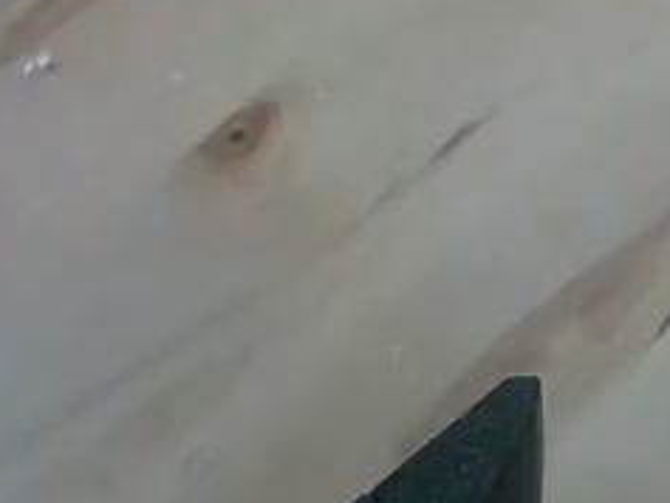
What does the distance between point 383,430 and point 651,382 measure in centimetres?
5.3

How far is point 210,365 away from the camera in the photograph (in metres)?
0.172

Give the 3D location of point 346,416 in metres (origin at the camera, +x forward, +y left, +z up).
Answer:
(0.170, -0.003, -0.030)

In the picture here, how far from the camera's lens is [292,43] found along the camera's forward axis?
0.184 metres

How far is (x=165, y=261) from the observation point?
0.578 ft

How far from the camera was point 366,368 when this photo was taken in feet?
0.564

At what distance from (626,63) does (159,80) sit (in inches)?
3.59

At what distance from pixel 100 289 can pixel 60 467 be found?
3.1cm

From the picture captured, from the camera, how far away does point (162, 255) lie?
176 millimetres

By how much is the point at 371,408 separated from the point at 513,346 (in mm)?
29

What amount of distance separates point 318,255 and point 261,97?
3.2 centimetres

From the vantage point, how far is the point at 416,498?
7.4 cm

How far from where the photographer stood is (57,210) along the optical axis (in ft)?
0.583

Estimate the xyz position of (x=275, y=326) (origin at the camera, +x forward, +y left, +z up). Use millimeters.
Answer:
(174, 10, -14)

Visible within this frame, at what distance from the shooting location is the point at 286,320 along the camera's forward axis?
17.4cm

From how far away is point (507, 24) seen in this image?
18.5cm

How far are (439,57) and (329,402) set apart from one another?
0.231 feet

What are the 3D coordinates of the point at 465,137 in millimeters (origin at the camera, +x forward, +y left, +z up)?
(180, -26, 23)
